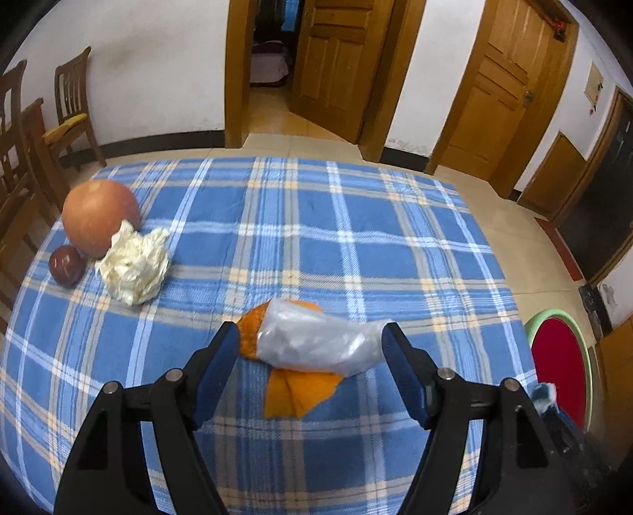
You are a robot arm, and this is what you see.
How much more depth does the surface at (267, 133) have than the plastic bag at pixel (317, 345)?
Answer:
around 1461 millimetres
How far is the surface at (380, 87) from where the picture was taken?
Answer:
around 1123 millimetres
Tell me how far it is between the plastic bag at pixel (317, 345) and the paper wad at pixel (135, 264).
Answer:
around 113 millimetres
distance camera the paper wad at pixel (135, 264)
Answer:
around 115 millimetres
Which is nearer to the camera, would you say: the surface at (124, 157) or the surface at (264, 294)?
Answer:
the surface at (264, 294)
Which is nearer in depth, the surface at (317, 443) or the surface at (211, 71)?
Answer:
the surface at (317, 443)
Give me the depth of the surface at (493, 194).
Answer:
around 1620 millimetres
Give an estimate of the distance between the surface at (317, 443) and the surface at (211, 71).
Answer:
around 1506 millimetres
